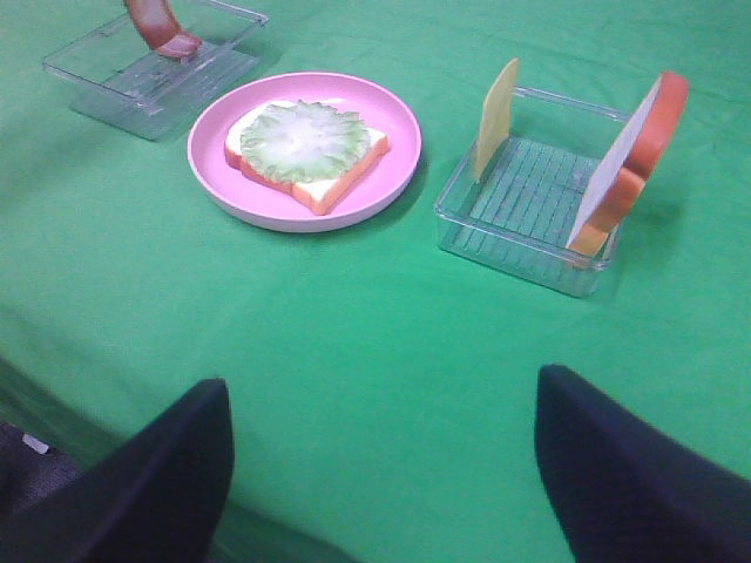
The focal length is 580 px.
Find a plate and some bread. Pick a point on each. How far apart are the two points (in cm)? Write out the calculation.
Plate: pixel (256, 204), depth ≈ 49.7 cm
Bread: pixel (319, 196), depth ≈ 48.3 cm
Difference in the image plane ≈ 5.5 cm
Depth difference = 49.7 - 48.3 = 1.4 cm
Straight-line distance = sqrt(difference in the image plane^2 + depth difference^2) = sqrt(5.5^2 + 1.4^2) = 5.7 cm
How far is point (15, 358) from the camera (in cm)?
41.5
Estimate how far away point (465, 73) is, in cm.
64.4
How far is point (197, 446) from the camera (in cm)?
9.8
